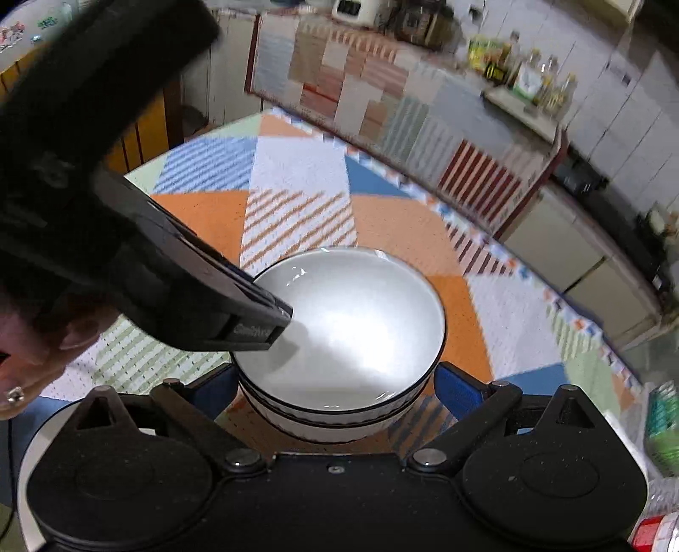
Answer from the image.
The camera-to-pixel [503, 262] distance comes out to 37cm.
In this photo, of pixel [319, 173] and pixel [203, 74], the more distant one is pixel [203, 74].
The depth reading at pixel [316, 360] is 15cm.
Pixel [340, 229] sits 34cm from the camera.
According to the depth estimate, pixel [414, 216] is 37cm from the camera.
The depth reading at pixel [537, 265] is 102cm.
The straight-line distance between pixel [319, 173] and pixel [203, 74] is 169cm.
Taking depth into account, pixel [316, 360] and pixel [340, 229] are 22cm apart.
